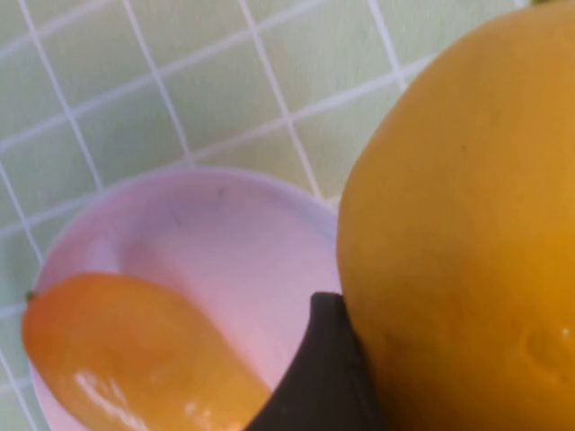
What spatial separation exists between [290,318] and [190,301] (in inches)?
1.94

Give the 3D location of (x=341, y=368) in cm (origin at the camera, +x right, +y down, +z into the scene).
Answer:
(0.9, 2.2, 8.1)

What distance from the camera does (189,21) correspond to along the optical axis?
0.241 meters

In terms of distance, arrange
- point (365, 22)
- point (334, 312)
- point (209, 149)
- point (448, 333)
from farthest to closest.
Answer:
point (209, 149)
point (365, 22)
point (334, 312)
point (448, 333)

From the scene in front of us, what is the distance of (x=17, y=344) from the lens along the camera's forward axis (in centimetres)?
29.9

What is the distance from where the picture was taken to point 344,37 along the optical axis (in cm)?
22.4

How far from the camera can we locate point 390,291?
86mm

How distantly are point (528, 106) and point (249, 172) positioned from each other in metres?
0.173

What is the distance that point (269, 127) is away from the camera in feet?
0.784

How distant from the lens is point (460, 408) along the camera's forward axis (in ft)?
0.259

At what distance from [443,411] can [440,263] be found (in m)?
0.022

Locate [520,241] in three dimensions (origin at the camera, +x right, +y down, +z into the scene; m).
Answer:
(0.031, 0.002, 0.073)

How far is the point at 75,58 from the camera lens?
260 millimetres

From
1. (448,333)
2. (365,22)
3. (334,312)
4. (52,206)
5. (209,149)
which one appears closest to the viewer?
(448,333)

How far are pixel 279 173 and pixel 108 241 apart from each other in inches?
3.69

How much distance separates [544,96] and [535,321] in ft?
0.104

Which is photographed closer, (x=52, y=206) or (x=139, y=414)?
(x=139, y=414)

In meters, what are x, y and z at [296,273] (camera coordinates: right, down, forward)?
(0.006, 0.023, 0.245)

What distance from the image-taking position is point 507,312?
73mm

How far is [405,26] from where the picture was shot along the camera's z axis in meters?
0.217

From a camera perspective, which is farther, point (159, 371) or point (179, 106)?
point (179, 106)

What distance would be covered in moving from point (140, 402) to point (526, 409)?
0.602 ft

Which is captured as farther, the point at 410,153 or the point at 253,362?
the point at 253,362
